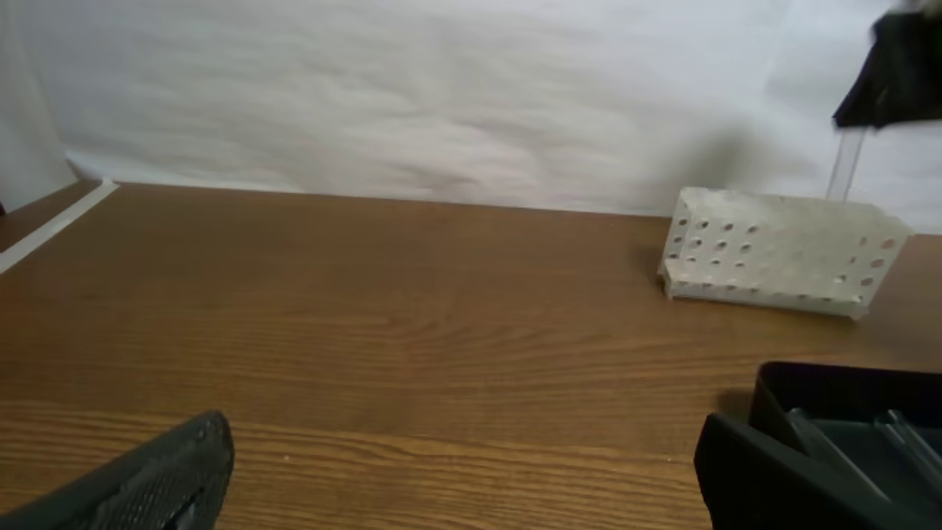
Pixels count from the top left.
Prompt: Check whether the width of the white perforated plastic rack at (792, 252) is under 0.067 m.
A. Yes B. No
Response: B.

